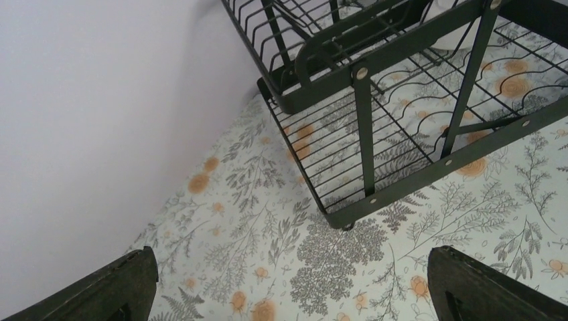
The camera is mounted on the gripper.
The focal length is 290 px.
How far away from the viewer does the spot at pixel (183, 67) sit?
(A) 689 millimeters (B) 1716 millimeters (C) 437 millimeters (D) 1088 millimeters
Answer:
(C) 437 millimeters
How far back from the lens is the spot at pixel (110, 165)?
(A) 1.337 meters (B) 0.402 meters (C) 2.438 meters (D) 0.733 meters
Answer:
(B) 0.402 meters
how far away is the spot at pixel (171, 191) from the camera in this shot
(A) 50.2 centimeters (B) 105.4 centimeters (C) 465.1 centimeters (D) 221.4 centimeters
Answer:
(A) 50.2 centimeters
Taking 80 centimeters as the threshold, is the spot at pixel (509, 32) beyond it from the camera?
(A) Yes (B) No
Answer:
(B) No
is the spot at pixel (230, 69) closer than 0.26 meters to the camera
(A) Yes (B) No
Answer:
(B) No
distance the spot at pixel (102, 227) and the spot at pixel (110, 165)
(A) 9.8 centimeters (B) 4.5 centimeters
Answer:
(A) 9.8 centimeters
